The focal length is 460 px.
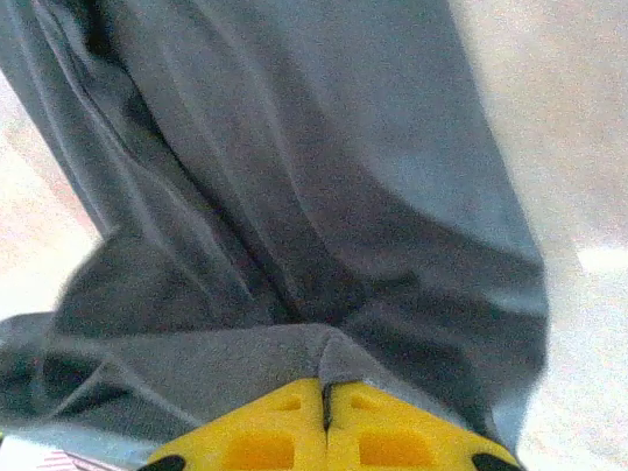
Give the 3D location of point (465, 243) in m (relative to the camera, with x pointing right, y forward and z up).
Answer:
(0.055, 0.164, -0.003)

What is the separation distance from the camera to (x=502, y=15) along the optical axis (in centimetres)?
12.6

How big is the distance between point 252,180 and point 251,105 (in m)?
0.033

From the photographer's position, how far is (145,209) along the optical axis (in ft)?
0.752

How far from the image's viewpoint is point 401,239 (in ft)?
0.580

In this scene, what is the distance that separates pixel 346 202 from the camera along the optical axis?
179 millimetres

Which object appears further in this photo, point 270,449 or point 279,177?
point 279,177

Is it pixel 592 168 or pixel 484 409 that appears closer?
pixel 592 168

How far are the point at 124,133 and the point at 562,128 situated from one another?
178 millimetres

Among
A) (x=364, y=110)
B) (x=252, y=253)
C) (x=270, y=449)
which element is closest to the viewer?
(x=270, y=449)

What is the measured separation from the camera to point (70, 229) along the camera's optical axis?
321mm

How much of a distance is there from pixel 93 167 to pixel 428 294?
17.5 cm

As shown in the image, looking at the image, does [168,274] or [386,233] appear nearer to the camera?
[386,233]

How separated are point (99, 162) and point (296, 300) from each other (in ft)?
0.398

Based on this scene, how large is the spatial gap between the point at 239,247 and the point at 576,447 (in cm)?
17.1

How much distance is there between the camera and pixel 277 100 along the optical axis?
171 mm

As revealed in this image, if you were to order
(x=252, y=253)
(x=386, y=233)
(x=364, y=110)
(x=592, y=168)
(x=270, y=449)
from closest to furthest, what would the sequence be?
(x=270, y=449), (x=592, y=168), (x=364, y=110), (x=386, y=233), (x=252, y=253)

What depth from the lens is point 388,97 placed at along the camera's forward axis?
151 mm

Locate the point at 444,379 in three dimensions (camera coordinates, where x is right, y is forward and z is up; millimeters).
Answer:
(52, 181, -57)

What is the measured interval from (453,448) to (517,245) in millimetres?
109

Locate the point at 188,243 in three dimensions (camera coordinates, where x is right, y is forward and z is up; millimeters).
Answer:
(-62, 228, -4)

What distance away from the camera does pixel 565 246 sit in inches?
5.92

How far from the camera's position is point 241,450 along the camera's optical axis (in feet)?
0.232
